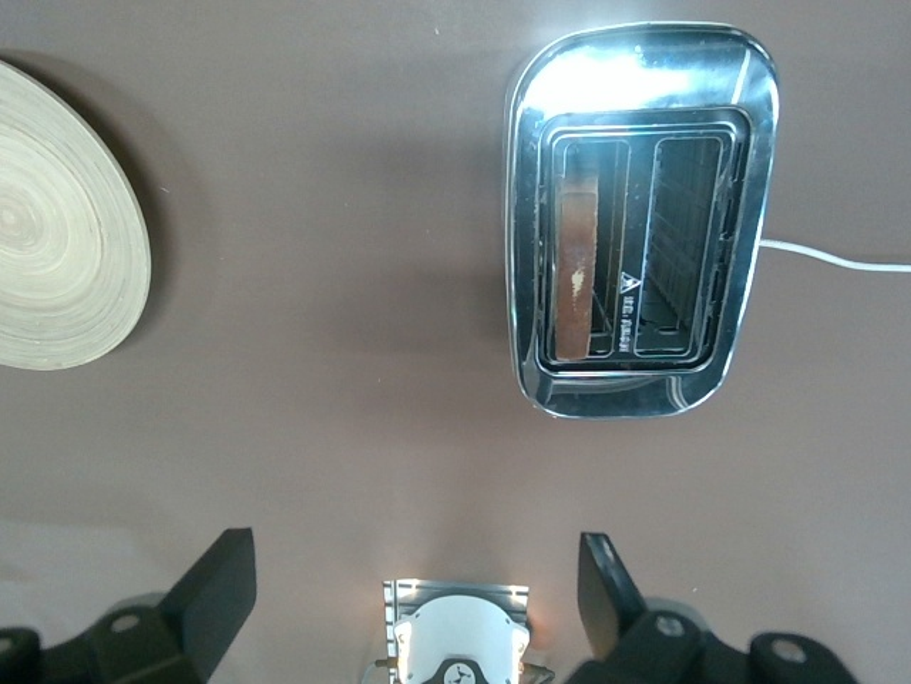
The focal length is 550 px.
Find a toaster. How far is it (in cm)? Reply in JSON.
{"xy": [641, 86], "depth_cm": 30.0}
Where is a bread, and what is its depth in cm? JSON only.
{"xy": [577, 272], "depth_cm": 32.5}
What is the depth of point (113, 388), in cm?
62.6
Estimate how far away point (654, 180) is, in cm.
32.6
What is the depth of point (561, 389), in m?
0.387
